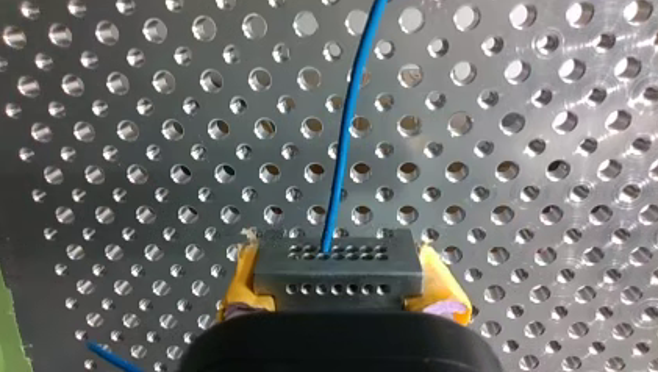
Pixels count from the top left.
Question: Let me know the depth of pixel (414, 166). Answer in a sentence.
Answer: The camera's distance to pixel (414, 166) comes out to 201 mm.

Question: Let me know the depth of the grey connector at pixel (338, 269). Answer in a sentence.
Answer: The camera's distance to the grey connector at pixel (338, 269) comes out to 127 mm.

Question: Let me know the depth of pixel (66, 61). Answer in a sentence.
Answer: The camera's distance to pixel (66, 61) comes out to 196 mm.

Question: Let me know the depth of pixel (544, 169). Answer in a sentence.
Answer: The camera's distance to pixel (544, 169) comes out to 195 mm.

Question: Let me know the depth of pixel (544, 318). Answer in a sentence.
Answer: The camera's distance to pixel (544, 318) comes out to 220 mm.

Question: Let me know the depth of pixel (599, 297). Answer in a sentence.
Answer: The camera's distance to pixel (599, 297) comes out to 214 mm.

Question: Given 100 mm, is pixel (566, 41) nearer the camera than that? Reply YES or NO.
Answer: NO

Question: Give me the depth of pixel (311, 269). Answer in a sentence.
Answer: The depth of pixel (311, 269) is 128 mm.

